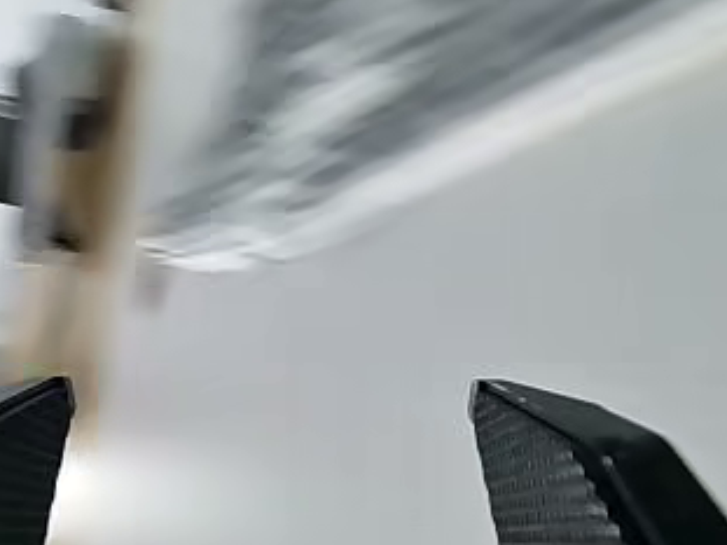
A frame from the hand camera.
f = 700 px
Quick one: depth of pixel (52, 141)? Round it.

Approximately 75 centimeters.

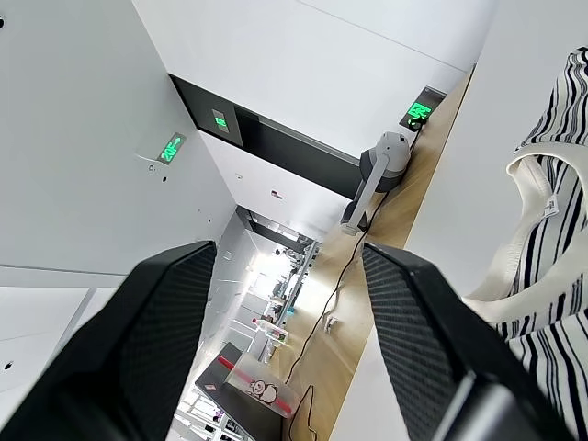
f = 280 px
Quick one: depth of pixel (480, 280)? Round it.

Approximately 25 centimeters.

